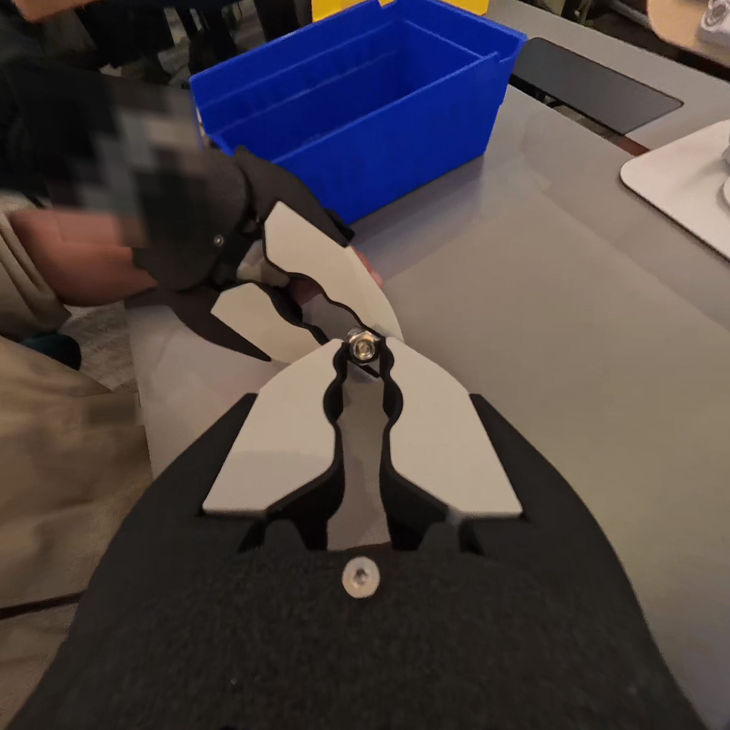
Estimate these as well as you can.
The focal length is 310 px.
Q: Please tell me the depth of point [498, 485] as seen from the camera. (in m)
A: About 0.068 m.
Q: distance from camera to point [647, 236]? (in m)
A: Roughly 0.291 m from the viewpoint.
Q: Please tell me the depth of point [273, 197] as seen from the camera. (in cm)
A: About 14.9 cm.
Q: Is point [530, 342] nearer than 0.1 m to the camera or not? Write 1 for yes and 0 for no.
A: 0
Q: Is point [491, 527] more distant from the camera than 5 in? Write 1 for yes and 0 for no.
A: 0
